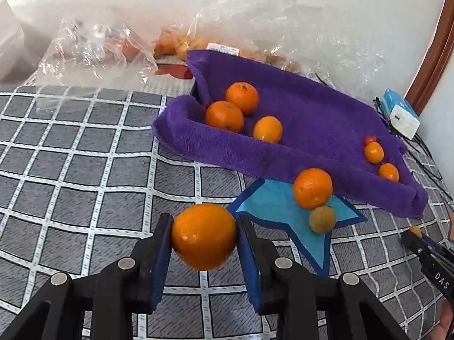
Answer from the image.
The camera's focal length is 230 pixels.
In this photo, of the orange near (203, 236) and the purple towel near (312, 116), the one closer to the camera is the orange.
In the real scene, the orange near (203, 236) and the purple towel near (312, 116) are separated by 30cm, point to point.
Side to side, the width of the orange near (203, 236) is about 3cm.
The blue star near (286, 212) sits 20cm from the camera.
